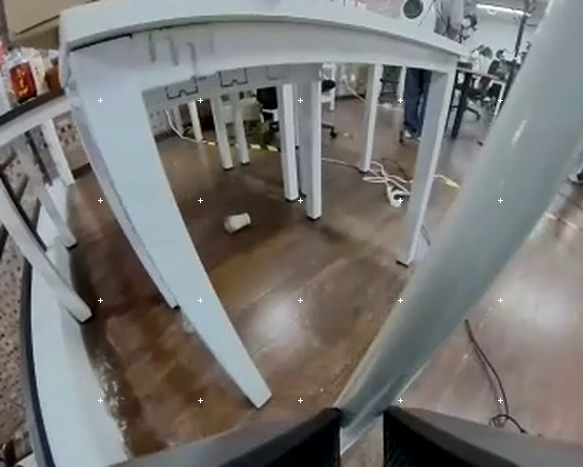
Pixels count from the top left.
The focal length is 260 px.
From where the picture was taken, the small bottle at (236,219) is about 1.24 m away.
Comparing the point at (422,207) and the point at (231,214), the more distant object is the point at (231,214).
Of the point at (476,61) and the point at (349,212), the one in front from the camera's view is the point at (349,212).
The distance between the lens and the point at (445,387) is 0.55 m.
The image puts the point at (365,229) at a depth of 1.19 m.
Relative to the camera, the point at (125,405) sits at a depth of 0.64 m.
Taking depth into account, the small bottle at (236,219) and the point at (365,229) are 0.59 m apart.
